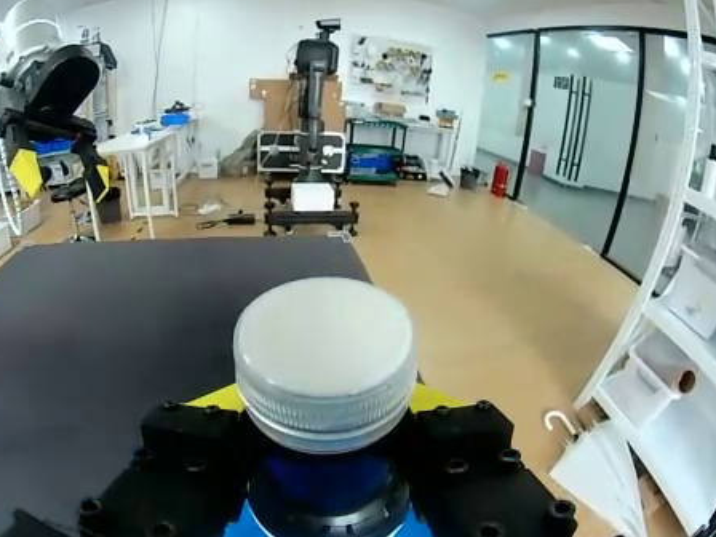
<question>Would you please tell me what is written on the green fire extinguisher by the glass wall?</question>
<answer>The fire extinguisher by the glass wall is actually red, not green, and no writing on it can be made out.</answer>
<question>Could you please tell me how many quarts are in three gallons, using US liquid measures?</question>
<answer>12 quarts</answer>
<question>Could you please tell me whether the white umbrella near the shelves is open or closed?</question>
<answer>The white umbrella is closed.</answer>
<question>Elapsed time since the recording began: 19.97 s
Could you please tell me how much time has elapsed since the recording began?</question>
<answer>19.97 seconds have elapsed since the recording began.</answer>
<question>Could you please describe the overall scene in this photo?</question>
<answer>The photo shows a bright workshop or lab with a tan floor, white walls and glass panels on the right. In the foreground, black and yellow gripper parts surround an object with a whitish, ridged lid, next to a dark tabletop. Further back there are robotic equipment, work tables, and a board of tools on the wall, with white shelves on the right.</answer>
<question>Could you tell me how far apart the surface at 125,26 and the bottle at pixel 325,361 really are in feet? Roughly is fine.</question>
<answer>Roughly 16 ft</answer>
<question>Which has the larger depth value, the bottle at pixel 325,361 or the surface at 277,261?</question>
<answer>The surface at 277,261</answer>
